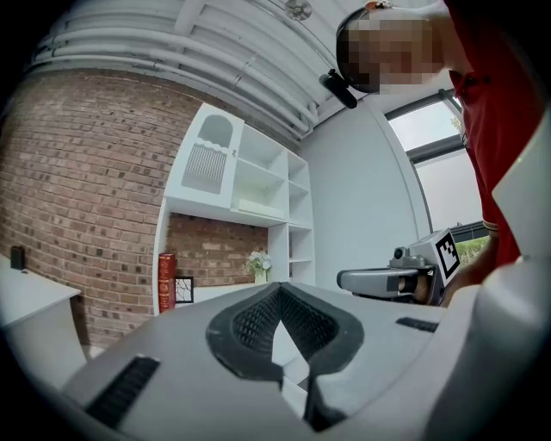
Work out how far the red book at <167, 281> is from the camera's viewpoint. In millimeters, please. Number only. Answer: 417
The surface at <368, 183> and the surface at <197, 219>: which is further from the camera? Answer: surface at <368, 183>
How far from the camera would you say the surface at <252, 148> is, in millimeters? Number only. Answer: 1019
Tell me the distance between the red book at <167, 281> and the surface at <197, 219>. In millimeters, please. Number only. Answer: 451
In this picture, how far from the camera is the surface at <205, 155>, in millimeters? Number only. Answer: 573
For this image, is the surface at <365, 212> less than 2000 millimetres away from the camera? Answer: Yes
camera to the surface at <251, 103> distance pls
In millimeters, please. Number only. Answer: 1119
